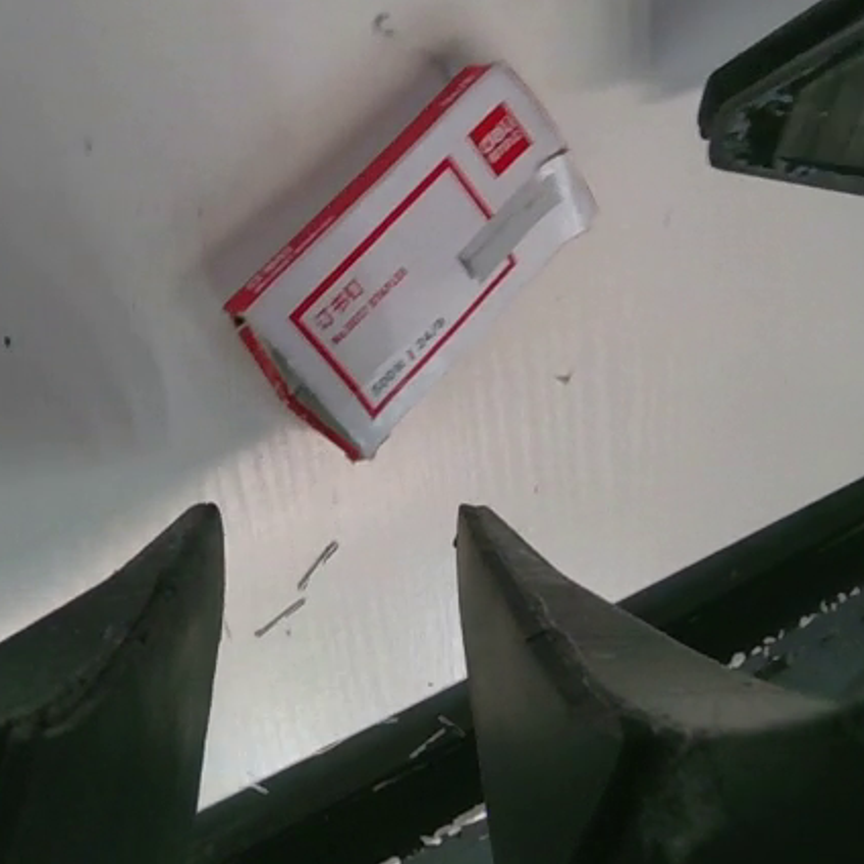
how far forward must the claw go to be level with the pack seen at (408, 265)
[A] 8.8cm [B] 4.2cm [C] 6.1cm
B
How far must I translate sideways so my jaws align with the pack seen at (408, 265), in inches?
0.5in to the right.
